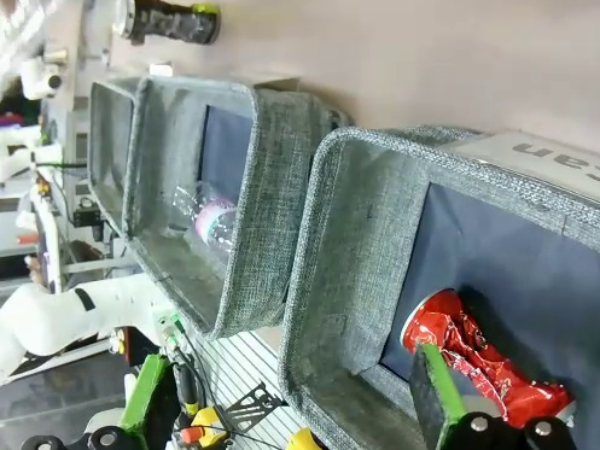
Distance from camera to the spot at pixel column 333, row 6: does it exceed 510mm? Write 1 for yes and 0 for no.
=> 0
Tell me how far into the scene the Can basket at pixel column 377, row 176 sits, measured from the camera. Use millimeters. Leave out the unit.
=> 321
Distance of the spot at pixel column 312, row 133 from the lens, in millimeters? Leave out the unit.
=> 348
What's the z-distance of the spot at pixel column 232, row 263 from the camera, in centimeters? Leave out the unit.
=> 33.7
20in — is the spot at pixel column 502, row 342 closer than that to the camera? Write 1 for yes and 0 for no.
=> 1
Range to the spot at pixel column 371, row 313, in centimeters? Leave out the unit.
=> 35.4
